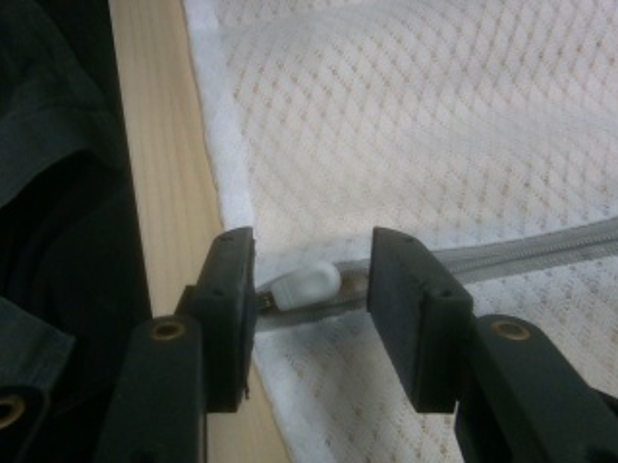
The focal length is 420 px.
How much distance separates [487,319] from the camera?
69mm

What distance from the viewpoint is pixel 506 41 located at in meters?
0.158

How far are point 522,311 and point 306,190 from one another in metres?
0.075

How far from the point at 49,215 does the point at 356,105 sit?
141 millimetres

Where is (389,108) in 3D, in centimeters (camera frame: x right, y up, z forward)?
(2.8, 4.3, 14.9)

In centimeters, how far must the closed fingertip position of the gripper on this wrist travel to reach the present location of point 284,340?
3.0

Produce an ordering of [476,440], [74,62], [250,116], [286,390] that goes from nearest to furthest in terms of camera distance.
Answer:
[476,440], [286,390], [250,116], [74,62]

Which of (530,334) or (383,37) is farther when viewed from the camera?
(383,37)

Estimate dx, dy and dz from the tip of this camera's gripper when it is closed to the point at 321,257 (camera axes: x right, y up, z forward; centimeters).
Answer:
(0.5, -0.2, 2.0)

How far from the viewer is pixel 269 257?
13.3 cm

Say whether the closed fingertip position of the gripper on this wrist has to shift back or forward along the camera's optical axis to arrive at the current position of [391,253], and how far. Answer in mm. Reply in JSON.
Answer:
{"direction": "back", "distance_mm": 28}

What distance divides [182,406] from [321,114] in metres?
0.117

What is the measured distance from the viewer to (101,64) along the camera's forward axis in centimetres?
21.8

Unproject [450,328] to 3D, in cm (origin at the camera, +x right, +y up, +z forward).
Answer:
(2.3, -1.6, 7.0)

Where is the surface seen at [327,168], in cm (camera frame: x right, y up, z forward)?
(0.6, 2.1, 14.3)

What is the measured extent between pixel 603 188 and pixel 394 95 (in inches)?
2.87

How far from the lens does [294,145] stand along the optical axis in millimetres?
144

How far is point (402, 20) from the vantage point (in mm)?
160

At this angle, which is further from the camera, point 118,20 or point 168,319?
point 118,20

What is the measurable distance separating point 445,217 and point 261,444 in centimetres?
8.9

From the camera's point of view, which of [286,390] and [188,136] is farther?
[188,136]

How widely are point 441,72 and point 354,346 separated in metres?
0.101

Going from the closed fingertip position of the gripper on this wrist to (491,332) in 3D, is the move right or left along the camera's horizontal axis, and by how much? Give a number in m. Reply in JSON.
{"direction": "right", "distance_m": 0.028}

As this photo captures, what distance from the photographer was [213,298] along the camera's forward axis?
0.071m

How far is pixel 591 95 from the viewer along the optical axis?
15.4 centimetres

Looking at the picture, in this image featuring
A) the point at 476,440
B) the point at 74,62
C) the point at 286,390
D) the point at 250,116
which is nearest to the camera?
the point at 476,440

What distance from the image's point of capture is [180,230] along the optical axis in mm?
137
